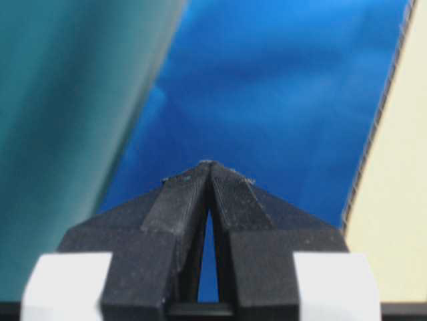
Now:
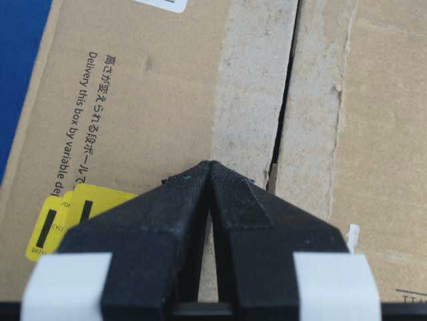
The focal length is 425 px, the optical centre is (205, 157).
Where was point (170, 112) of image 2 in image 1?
out of view
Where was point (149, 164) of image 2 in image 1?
out of view
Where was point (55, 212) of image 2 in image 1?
out of view
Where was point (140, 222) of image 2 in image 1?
on the gripper
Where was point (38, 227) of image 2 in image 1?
out of view
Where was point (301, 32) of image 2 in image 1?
out of view
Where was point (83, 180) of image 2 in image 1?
out of view
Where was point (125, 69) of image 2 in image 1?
out of view
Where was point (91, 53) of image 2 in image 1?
out of view
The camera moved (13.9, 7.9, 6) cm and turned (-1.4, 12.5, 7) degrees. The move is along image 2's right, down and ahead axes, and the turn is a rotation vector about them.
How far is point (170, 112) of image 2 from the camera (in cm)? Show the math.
In image 1: out of view, so can't triangulate
Depth by eye ≈ 18.6 cm
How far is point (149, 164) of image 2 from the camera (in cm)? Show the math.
In image 1: out of view, so can't triangulate
Depth by eye ≈ 18.2 cm
